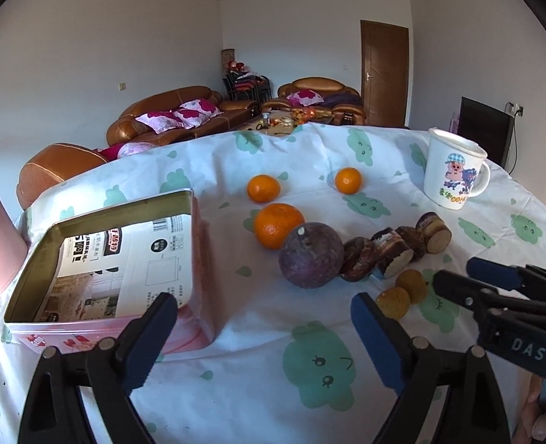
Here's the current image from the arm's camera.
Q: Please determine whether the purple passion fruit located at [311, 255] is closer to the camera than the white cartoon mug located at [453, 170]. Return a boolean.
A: True
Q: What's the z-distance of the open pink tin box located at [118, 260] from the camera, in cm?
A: About 20cm.
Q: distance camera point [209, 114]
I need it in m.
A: About 2.63m.
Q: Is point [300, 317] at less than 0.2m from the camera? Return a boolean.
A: True
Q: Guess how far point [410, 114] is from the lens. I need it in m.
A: About 3.39m.
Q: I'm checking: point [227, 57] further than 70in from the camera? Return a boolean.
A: True
